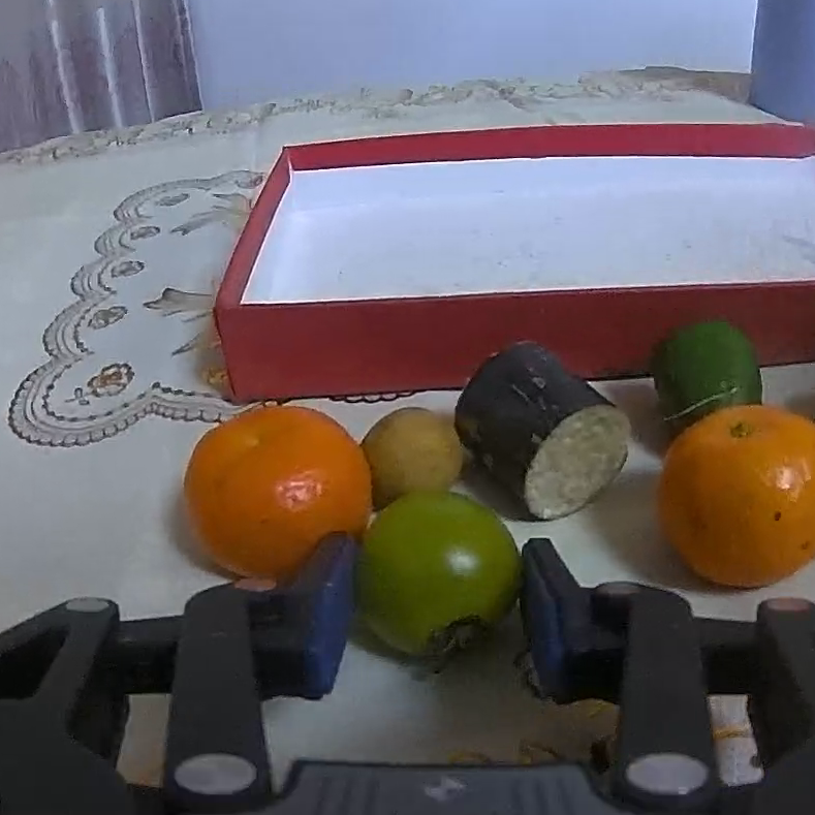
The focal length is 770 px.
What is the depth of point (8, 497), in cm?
20.4
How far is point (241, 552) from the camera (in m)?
0.166
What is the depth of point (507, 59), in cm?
118.0
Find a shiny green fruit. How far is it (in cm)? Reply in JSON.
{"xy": [438, 573], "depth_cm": 13.6}
